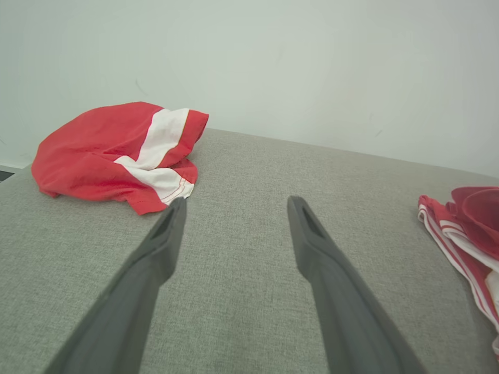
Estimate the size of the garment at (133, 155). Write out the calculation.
Physical size ≈ 19.1 cm
Opposite edges: (44, 139), (196, 167)
Size in pixels = √((196 − 44)² + (167 − 139)²) = 155 px
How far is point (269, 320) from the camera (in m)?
0.18
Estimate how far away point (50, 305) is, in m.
0.17
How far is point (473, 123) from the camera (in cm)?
55.2
